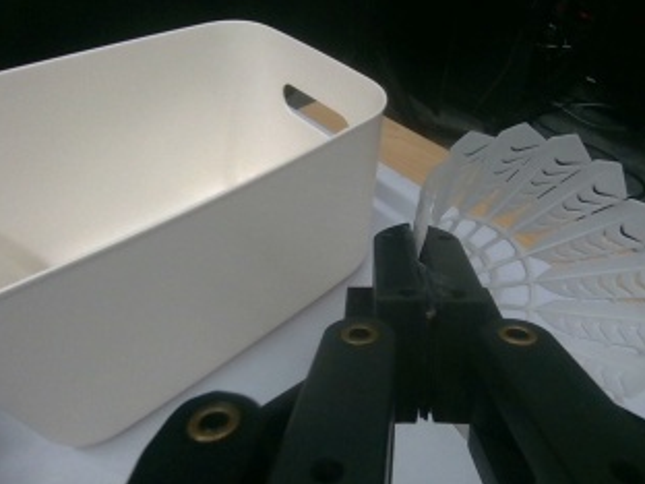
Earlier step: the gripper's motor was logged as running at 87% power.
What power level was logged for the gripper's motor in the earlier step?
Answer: The motor was logged as running at 87% power.
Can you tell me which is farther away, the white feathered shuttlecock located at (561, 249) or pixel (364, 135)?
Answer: pixel (364, 135)
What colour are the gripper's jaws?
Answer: The gripper's jaws are black.
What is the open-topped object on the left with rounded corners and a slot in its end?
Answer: It is a storage bin with a handle hole.
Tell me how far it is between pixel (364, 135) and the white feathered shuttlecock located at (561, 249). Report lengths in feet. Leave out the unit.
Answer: 0.5
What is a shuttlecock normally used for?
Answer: It is hit back and forth with rackets in a game of badminton.
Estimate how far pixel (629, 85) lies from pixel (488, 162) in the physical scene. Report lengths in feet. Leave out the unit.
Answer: 5.6
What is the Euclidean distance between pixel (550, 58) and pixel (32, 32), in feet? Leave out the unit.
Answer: 5.0
